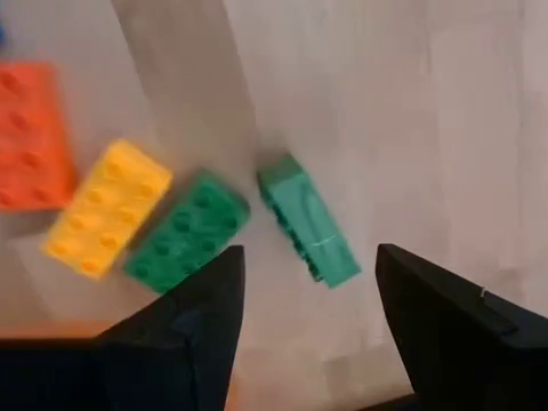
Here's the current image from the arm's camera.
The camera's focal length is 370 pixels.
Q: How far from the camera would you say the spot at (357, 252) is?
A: about 22.0 cm
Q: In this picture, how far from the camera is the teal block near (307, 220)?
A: about 17.3 cm
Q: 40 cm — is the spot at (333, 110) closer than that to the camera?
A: yes
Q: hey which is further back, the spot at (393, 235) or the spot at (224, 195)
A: the spot at (393, 235)
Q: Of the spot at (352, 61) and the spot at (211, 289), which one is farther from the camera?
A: the spot at (352, 61)
